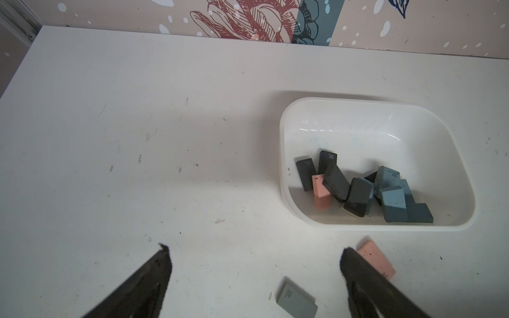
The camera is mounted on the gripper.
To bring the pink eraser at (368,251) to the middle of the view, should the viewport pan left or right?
right
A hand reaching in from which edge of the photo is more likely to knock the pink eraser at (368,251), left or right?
right
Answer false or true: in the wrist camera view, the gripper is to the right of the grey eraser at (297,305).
false
